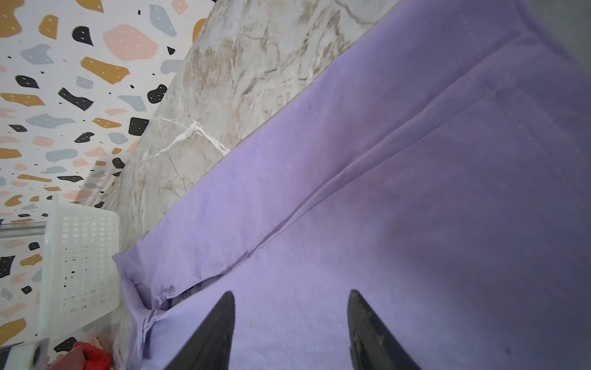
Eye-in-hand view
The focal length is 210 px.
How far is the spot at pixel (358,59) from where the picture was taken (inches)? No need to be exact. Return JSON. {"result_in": 5}
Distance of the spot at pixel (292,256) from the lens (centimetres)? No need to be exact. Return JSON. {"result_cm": 16}
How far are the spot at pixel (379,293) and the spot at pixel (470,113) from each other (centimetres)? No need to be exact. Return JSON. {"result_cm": 10}
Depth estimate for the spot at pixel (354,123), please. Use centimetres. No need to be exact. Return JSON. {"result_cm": 13}
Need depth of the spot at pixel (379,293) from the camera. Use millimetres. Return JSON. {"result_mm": 119}
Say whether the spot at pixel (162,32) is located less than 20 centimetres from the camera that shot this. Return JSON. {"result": false}
